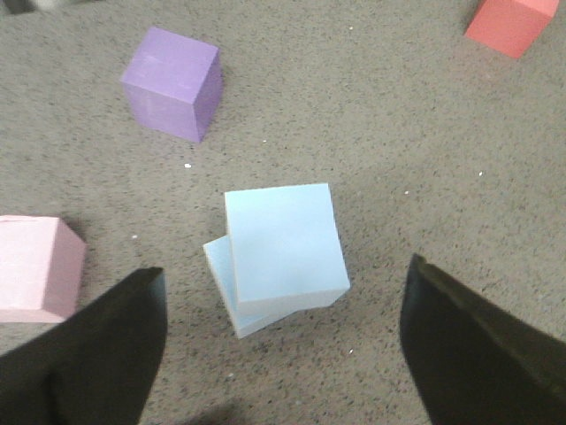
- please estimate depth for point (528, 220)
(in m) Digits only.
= 0.384
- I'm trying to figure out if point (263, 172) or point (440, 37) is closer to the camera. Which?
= point (263, 172)
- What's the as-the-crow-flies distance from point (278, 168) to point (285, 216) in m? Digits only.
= 0.153
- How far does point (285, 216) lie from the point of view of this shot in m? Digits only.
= 0.234
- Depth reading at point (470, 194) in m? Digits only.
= 0.390
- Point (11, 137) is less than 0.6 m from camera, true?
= Yes
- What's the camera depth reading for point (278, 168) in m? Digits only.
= 0.384
